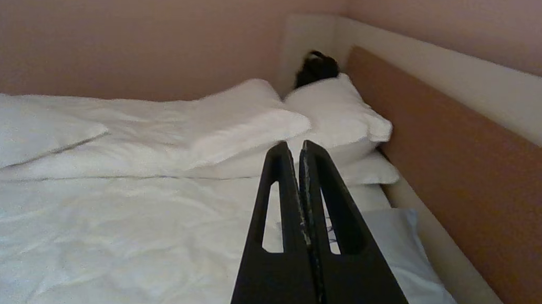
Give the pixel coordinates of the brown headboard panel. <488, 186>
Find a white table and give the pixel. No white table in this image.
